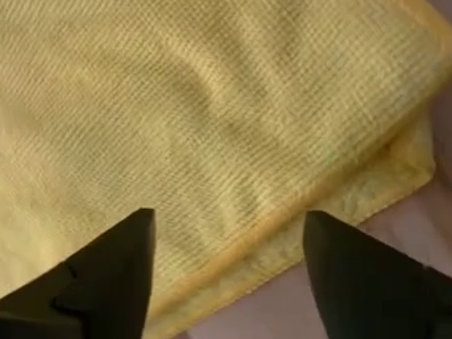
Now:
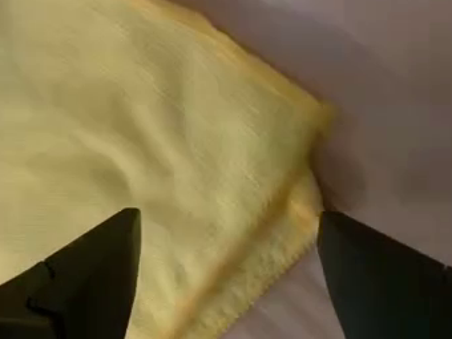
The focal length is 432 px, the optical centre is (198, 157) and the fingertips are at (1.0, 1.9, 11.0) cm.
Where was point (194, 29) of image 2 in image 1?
out of view
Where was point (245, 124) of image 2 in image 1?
[372, 51]
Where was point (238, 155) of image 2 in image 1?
[354, 84]
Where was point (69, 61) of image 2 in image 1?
out of view
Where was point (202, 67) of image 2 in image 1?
out of view
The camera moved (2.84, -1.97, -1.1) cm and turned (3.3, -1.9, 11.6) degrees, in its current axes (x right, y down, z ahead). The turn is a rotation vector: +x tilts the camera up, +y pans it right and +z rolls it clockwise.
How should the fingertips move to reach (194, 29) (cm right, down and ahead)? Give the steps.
Same point in image 1: out of view, so can't triangulate
Estimated depth: about 12.4 cm
Right of the camera = (x - centre x) * depth / focal length = (194 - 198) * 12.4 / 432 = -0.1 cm
Down from the camera = (y - centre y) * depth / focal length = (29 - 157) * 12.4 / 432 = -3.7 cm
Offset = (right, down, depth) - fingertips = (-0.1, -3.7, 12.4) - (1.0, 1.9, 11.0) = (-1.1, -5.6, 1.4) cm
If I closed now, would that point be between the fingertips? no
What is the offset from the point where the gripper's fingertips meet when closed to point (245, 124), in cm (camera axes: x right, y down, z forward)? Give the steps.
Same point in image 1: (372, 51)
Lens distortion: small
Corrected for the turn = (372, 51) rotated by (-3.3, 1.9, -11.6) degrees = (364, 42)
Shift in x = 364 - 245 = 119 px
Pixels from centre = 364 - 198 = 166 px
Depth = (focal length * move right - pixels from centre * move ahead) / shift = (432 * 2.84 - 166 * (-1.1)) / 119 = (1226.88 - (-182.6)) / 119 = 1409.48 / 119 = 11.8 cm
Right of the camera = (x - centre x) * depth / focal length = (245 - 198) * 11.8 / 432 = 1.3 cm
Down from the camera = (y - centre y) * depth / focal length = (124 - 157) * 11.8 / 432 = -0.9 cm
Offset = (right, down, depth) - fingertips = (1.3, -0.9, 11.8) - (1.0, 1.9, 11.0) = (0.3, -2.8, 0.8) cm
If I closed now, would that point be between the fingertips? no
